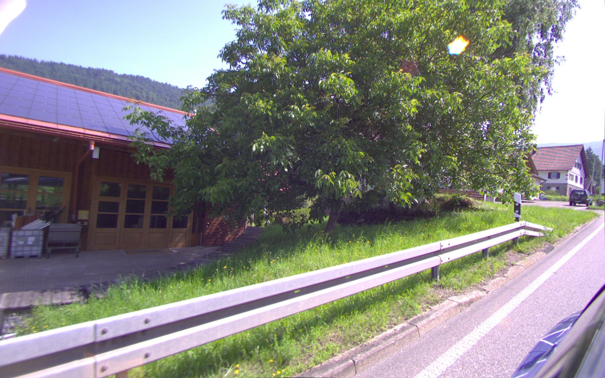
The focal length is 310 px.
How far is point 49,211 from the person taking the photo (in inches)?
559

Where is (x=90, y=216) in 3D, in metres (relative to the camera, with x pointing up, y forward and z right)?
(-1.46, 15.30, -10.18)

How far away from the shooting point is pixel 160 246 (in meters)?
17.4

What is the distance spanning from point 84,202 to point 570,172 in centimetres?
8107

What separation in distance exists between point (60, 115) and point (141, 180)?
15.8ft

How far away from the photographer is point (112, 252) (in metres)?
15.4

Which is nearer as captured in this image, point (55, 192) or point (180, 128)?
point (180, 128)

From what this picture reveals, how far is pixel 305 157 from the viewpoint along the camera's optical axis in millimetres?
7588

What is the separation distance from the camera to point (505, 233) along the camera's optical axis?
627 cm

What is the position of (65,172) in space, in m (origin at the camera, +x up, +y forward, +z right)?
(0.57, 14.59, -10.89)

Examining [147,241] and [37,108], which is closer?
[37,108]

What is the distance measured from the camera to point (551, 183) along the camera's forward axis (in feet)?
215

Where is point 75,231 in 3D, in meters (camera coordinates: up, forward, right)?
(-1.94, 13.75, -9.78)

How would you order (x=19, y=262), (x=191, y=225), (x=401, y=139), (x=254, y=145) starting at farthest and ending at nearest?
(x=191, y=225) → (x=19, y=262) → (x=401, y=139) → (x=254, y=145)

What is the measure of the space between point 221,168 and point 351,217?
10638mm

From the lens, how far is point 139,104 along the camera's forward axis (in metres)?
8.39

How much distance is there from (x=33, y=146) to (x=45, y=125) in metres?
3.97

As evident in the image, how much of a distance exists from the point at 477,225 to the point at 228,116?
26.5 feet

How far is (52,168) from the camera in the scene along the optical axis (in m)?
14.3

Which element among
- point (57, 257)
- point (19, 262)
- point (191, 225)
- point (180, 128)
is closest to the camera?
point (180, 128)

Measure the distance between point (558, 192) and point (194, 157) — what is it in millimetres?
70306

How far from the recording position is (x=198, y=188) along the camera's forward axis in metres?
9.96

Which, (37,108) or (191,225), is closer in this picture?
(37,108)
